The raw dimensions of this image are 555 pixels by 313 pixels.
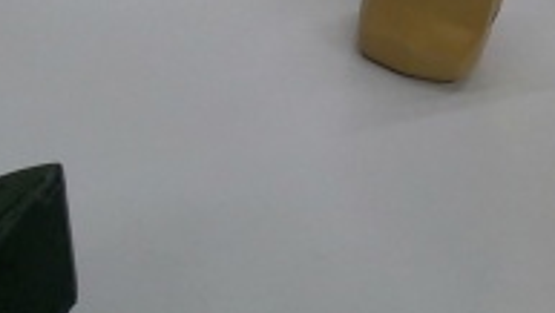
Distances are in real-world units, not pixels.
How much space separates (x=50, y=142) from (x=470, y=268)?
164 mm

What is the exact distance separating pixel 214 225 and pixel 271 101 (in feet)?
0.26

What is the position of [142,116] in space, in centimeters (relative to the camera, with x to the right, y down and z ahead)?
(-5.6, -1.7, 26.0)

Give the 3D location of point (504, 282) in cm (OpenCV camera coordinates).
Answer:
(8.1, 4.5, 22.1)

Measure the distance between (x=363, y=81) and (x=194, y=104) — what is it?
0.09 m

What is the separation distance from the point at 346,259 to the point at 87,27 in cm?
17.5

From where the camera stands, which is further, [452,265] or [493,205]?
[493,205]

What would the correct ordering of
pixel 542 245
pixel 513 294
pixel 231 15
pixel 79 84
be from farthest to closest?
1. pixel 231 15
2. pixel 79 84
3. pixel 542 245
4. pixel 513 294

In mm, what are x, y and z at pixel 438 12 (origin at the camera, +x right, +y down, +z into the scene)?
(75, -67, 289)

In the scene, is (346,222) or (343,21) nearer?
(346,222)

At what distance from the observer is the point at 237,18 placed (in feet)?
1.08

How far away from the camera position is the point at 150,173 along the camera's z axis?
0.774ft

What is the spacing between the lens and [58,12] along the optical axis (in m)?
0.31

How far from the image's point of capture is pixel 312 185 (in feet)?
0.80

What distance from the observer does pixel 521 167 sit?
272 mm

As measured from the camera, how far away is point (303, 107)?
0.28 meters

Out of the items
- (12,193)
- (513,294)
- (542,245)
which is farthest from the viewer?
(542,245)

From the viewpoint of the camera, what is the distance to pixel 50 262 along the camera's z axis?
82 mm

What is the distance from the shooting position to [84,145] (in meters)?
0.24

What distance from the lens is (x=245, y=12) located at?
1.106ft

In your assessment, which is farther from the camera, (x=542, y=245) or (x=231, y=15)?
(x=231, y=15)

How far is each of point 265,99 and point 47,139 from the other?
3.73 inches
